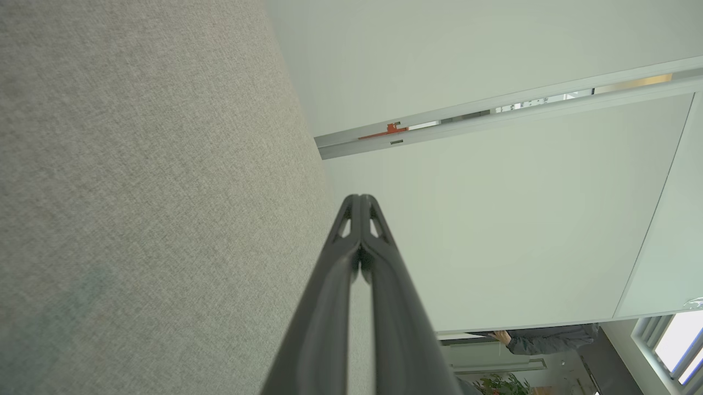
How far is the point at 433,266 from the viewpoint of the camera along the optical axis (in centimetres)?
100.6

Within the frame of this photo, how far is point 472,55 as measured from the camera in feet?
2.052

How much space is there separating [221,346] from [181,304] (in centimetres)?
4.8

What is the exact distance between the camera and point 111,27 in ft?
0.476

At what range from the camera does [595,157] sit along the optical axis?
2.373 feet

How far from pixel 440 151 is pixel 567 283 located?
0.764 m

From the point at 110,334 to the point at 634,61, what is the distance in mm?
983

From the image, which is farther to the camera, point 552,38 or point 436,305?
point 436,305

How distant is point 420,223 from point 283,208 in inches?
27.37

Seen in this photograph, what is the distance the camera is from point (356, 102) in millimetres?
713

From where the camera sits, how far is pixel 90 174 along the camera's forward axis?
0.127 meters

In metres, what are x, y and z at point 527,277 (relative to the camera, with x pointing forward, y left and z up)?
(0.989, -0.660, -0.334)

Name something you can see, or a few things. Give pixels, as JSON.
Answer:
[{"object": "potted plant", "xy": [502, 385]}]

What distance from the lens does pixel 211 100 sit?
21.4 cm

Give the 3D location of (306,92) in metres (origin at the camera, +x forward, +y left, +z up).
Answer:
(0.712, 0.121, 0.256)

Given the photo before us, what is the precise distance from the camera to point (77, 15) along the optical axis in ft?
0.421

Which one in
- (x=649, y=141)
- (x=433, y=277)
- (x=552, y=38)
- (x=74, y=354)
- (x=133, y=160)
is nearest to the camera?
(x=74, y=354)

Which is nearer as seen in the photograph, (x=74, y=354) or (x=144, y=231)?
(x=74, y=354)
